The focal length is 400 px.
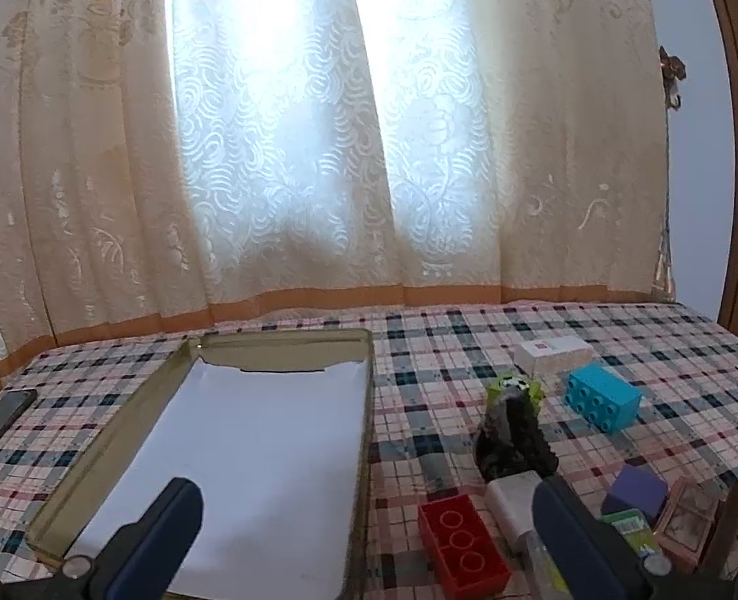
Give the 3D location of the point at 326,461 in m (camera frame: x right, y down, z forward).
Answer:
(-0.031, 0.118, 0.274)

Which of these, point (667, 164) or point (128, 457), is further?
point (667, 164)

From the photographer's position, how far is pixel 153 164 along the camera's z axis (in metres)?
0.464

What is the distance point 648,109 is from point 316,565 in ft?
2.393

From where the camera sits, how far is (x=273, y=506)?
0.232 metres

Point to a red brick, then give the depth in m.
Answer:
(462, 551), 0.177 m

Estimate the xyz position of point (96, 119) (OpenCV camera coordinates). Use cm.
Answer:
(-38.1, -27.9, 43.1)

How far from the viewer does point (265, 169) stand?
1.757 feet

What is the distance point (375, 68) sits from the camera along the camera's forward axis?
46.2 cm

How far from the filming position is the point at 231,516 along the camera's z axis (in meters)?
0.222

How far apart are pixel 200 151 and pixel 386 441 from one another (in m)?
0.422

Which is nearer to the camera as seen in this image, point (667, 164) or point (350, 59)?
point (350, 59)

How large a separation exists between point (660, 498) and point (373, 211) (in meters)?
0.457

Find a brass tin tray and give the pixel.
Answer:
[361,417]

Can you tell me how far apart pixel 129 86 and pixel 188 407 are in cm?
43.9

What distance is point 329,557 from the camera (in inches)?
7.58

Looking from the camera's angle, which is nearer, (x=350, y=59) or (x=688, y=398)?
(x=688, y=398)

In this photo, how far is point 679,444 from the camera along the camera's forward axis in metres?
0.256

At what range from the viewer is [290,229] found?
1.839ft
